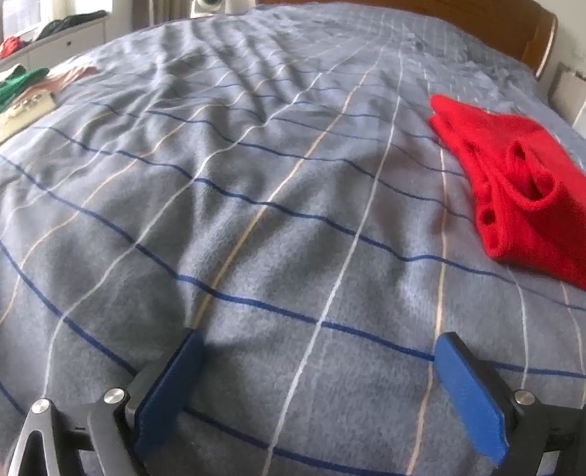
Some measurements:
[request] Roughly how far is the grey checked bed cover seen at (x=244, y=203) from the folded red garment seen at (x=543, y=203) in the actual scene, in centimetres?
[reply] about 14.7 centimetres
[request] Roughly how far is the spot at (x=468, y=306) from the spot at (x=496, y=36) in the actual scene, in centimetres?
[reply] about 171.0 centimetres
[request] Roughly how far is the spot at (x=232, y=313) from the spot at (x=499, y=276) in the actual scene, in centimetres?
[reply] about 12.8 centimetres
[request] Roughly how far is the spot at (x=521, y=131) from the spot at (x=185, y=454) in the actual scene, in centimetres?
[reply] about 34.2 centimetres
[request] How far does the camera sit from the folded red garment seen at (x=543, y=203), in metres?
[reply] about 0.106 metres
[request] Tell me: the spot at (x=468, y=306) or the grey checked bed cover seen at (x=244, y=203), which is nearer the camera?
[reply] the spot at (x=468, y=306)
